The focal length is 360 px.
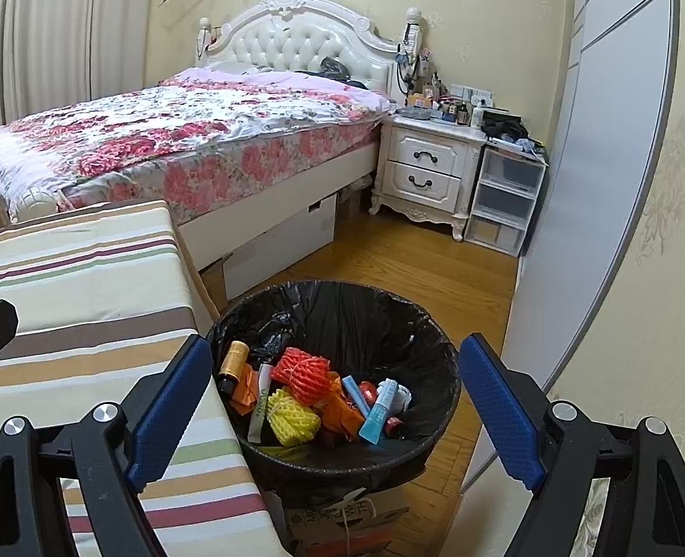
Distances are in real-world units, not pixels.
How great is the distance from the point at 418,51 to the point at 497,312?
150.8 centimetres

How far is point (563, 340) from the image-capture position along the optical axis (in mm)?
481

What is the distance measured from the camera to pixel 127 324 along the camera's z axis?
0.27m

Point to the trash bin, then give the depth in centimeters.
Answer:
[429, 334], 41.8 centimeters

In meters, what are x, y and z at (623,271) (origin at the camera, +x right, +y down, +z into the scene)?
(0.318, 0.001, 0.312)

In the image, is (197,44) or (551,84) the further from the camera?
(197,44)

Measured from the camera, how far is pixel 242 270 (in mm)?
1248

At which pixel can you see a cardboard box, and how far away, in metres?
(353, 517), 0.445 metres

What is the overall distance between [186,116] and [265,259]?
23.80 inches

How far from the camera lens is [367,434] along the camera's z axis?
0.36 metres

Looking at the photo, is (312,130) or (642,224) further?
(312,130)

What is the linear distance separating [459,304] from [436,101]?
3.776 ft

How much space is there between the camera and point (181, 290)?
0.31m

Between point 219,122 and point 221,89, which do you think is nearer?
point 219,122

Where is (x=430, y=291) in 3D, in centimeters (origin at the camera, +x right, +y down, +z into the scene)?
(35.8, 5.5, 143.3)

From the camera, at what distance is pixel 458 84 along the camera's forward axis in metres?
1.78

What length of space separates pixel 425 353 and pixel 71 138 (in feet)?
3.42

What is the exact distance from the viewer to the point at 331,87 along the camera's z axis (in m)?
1.61

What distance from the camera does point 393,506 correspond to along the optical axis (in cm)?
45.8
